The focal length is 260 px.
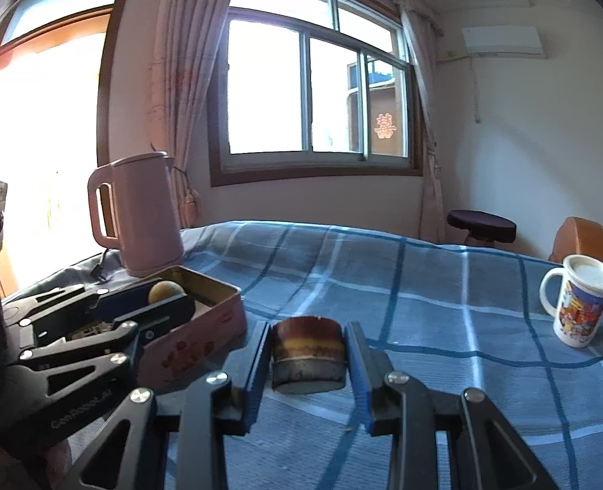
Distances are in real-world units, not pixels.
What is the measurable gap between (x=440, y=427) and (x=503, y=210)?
2.575m

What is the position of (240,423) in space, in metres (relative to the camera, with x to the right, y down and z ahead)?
(-0.018, 0.051, 0.060)

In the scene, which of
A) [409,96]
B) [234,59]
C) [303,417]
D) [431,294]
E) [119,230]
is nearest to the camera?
[303,417]

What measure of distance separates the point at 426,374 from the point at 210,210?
1.210 meters

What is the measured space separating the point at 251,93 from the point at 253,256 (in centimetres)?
121.4

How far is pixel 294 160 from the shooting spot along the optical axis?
1.503m

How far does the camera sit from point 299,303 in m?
0.332

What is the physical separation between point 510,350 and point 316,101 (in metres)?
1.711

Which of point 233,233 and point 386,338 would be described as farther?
point 233,233

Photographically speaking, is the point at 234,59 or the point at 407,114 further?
the point at 407,114

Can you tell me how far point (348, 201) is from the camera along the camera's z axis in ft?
5.769

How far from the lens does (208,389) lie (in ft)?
0.222

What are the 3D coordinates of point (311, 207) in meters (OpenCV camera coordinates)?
(0.062, -0.230, 1.588)

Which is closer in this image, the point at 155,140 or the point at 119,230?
the point at 119,230

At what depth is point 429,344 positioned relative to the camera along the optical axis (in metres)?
0.239

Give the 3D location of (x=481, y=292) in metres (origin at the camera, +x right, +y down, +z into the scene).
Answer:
(0.257, 0.063, 0.302)

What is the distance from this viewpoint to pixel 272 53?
4.120ft

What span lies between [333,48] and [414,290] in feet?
6.164

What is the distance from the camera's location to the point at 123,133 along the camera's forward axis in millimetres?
881

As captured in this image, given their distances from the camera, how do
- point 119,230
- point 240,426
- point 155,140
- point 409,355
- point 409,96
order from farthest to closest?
point 409,96 > point 155,140 > point 119,230 > point 409,355 > point 240,426

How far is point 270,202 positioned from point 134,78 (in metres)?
0.994

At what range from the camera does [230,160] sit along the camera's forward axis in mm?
1268

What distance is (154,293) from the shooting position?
0.144 metres
